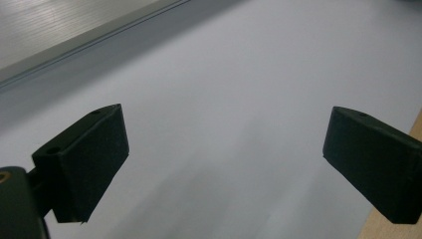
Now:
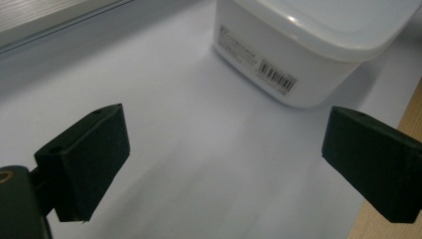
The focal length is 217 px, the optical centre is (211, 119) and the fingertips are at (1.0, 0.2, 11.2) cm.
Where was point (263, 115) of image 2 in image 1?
[270, 118]
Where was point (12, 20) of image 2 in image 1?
[50, 40]
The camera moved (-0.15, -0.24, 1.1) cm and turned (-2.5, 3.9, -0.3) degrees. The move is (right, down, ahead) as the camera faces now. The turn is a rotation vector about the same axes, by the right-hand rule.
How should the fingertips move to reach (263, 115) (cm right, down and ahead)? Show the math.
Match in image 1: (270, 118)
Lens distortion: small
Corrected for the turn = (270, 118) rotated by (2.5, -3.9, 0.3) degrees = (254, 109)
Disparity in x = 254 - 263 = -9 px, too small to triangulate
Depth by eye ≈ 15.8 cm
Right of the camera = (x - centre x) × depth / focal length = (263 - 211) × 15.8 / 217 = 3.8 cm
Down from the camera = (y - centre y) × depth / focal length = (115 - 119) × 15.8 / 217 = -0.3 cm
From the fingertips = (right, down, depth) - fingertips = (3.8, -0.3, 15.8) - (1.0, 0.2, 11.2) = (2.8, -0.5, 4.6) cm
Between the fingers? no
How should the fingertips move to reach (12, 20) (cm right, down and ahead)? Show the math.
Match in image 1: (50, 40)
Lens distortion: small
Corrected for the turn = (50, 40) rotated by (2.5, -3.9, 0.3) degrees = (23, 23)
Disparity in x = 23 - 12 = 11 px
Pixels from centre = 23 - 211 = -188 px
Depth = (focal length × move right - pixels from centre × move ahead) / disparity = (217 × (-0.15) - (-188) × 1.1) / 11 = (-32.55 - (-206.8)) / 11 = 174.25 / 11 = 15.8 cm
Right of the camera = (x - centre x) × depth / focal length = (12 - 211) × 15.8 / 217 = -14.5 cm
Down from the camera = (y - centre y) × depth / focal length = (20 - 119) × 15.8 / 217 = -7.2 cm
From the fingertips = (right, down, depth) - fingertips = (-14.5, -7.2, 15.8) - (1.0, 0.2, 11.2) = (-15.5, -7.4, 4.6) cm
Between the fingers? no
